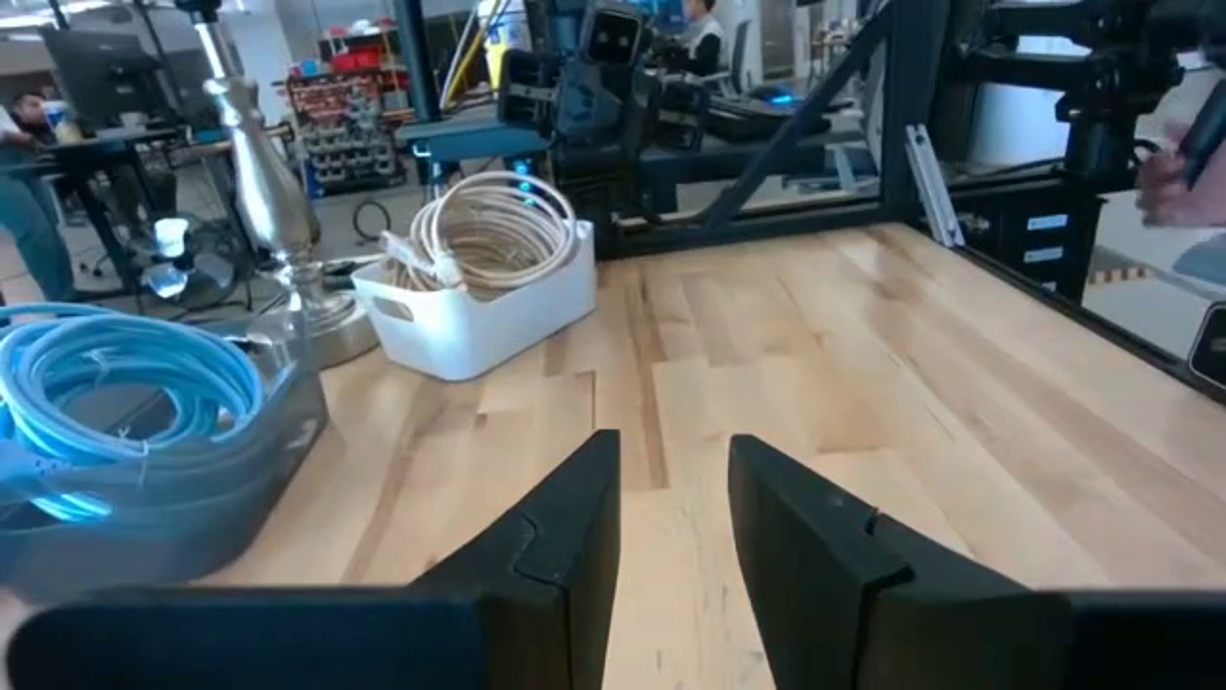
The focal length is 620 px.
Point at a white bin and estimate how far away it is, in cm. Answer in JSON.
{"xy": [449, 334], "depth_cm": 45.9}
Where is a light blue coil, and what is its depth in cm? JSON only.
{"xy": [90, 351], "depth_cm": 38.2}
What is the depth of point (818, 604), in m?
0.069
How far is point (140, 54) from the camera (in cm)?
332.4
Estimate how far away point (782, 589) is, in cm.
8.0
